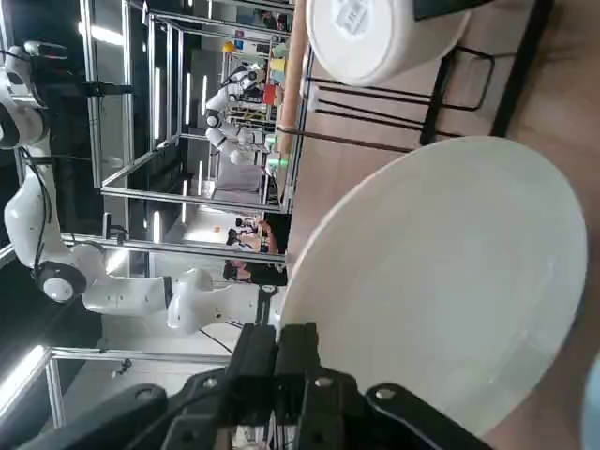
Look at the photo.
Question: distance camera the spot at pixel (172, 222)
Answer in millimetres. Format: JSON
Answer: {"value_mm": 5954}

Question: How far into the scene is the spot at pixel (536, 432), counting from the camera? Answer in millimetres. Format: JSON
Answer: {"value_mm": 233}

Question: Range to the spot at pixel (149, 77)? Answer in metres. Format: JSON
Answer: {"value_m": 4.940}

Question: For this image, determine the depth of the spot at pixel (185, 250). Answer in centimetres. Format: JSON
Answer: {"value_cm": 177.7}

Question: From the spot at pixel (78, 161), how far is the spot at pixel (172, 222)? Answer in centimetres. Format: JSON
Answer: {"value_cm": 176.7}

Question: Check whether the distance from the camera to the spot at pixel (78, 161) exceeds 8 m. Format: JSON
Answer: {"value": false}

